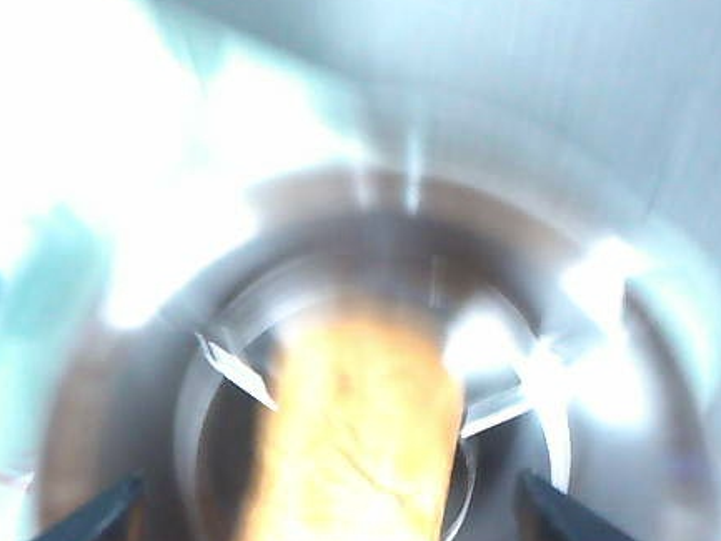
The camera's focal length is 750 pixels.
(1) Which has the larger depth value, the spot at (357, 358) or the spot at (502, 110)?
(A) the spot at (357, 358) (B) the spot at (502, 110)
Solution: B
(2) Which is the more distant of the spot at (357, 328) and the spot at (478, 0)?
(A) the spot at (478, 0) (B) the spot at (357, 328)
Solution: A
(3) For this image, determine the depth of the orange-brown potato seen at (342, 496).
(A) 0.02 meters (B) 0.04 meters (C) 0.16 meters (D) 0.08 meters
Solution: C
(4) At what distance from the camera does the spot at (688, 22) appear?
(A) 0.29 meters (B) 0.43 meters (C) 0.96 meters (D) 0.64 meters
Solution: A
(5) What's the depth to the spot at (428, 451)?
(A) 0.17 meters (B) 0.33 meters
Solution: A
(6) How far does the spot at (323, 411) lie from the point of view of this shot?
(A) 0.17 meters (B) 0.04 meters (C) 0.11 meters (D) 0.07 meters
Solution: A
